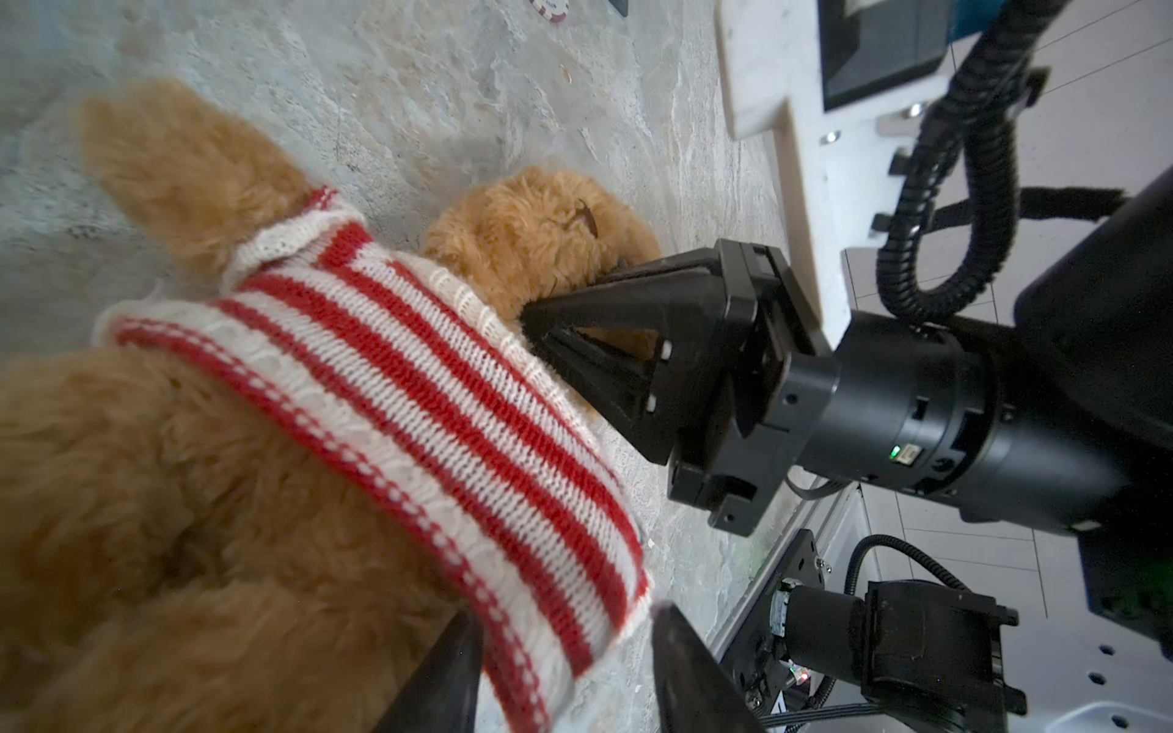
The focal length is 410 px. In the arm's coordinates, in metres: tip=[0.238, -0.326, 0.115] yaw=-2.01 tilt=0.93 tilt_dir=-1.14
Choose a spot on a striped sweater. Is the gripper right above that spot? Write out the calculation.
Striped sweater: pixel (344, 331)
Going straight down, the gripper lands at: (548, 621)
Error right in the picture ≈ -0.043 m
Error up in the picture ≈ 0.067 m
Picture right, in the arm's axes = (cos(yaw), sin(yaw)) = (cos(-2.01), sin(-2.01)) = (-0.425, -0.905)
Picture up, in the arm's axes = (-sin(yaw), cos(yaw)) = (0.905, -0.425)
Move = error right × picture right + error up × picture up = -0.043 × (-0.425, -0.905) + 0.067 × (0.905, -0.425) = (0.079, 0.010) m
Target = tip + move = (0.238, -0.326) + (0.079, 0.010) = (0.317, -0.316) m
Length of the move = √(0.079² + 0.010²) = 0.080 m
Lined up (within 0.02 m)? 0.080 ≥ 0.02, so no
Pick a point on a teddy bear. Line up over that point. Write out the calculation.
Teddy bear: pixel (278, 479)
Going straight down, the gripper lands at: (548, 621)
Error right in the picture ≈ -0.052 m
Error up in the picture ≈ 0.032 m
Picture right, in the arm's axes = (cos(yaw), sin(yaw)) = (cos(-2.01), sin(-2.01)) = (-0.425, -0.905)
Picture up, in the arm's axes = (-sin(yaw), cos(yaw)) = (0.905, -0.425)
Move = error right × picture right + error up × picture up = -0.052 × (-0.425, -0.905) + 0.032 × (0.905, -0.425) = (0.051, 0.033) m
Target = tip + move = (0.238, -0.326) + (0.051, 0.033) = (0.289, -0.293) m
Length of the move = √(0.051² + 0.033²) = 0.061 m
Lined up before moving (within 0.02 m)? 0.061 ≥ 0.02, so no
